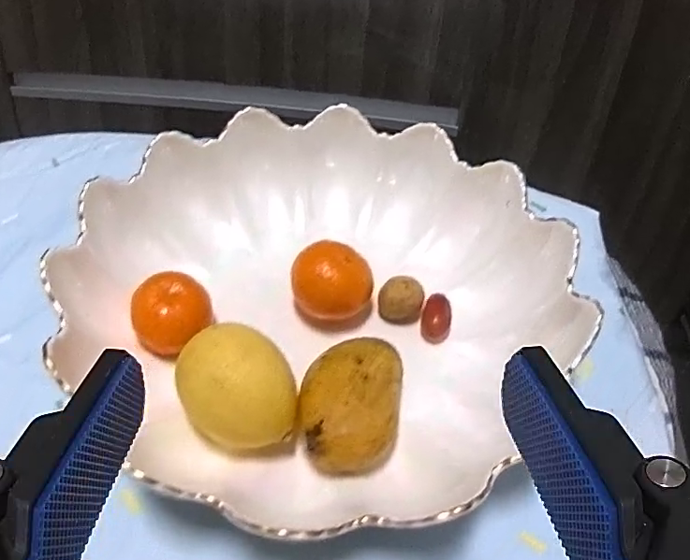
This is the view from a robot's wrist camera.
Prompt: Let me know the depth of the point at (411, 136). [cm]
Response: roughly 38.1 cm

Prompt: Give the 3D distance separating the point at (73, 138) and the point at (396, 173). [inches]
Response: roughly 11.3 in

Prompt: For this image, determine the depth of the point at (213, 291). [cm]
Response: roughly 35.0 cm

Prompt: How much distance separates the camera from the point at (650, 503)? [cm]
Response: roughly 7.2 cm

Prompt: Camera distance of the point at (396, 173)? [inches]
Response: roughly 15.1 in

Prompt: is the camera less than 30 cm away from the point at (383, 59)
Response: nope

